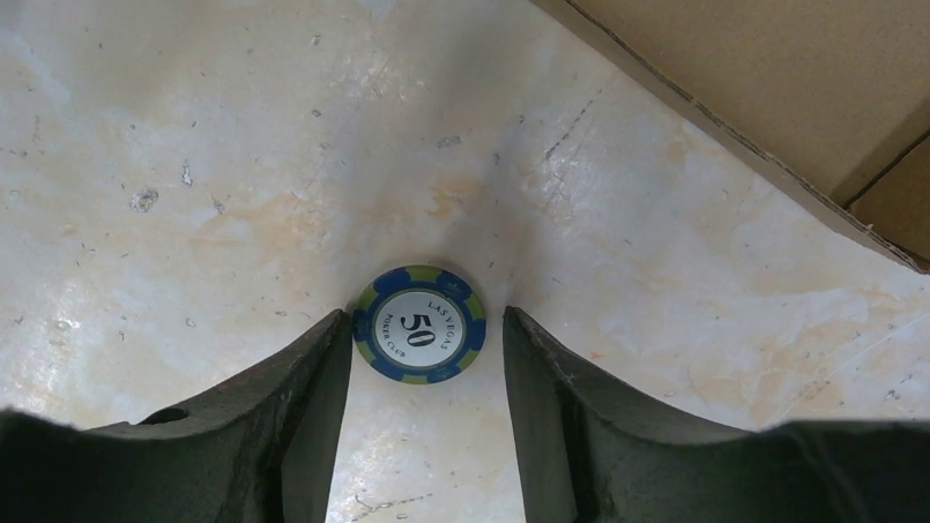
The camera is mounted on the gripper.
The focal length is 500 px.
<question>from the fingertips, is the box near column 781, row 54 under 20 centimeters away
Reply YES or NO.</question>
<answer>YES</answer>
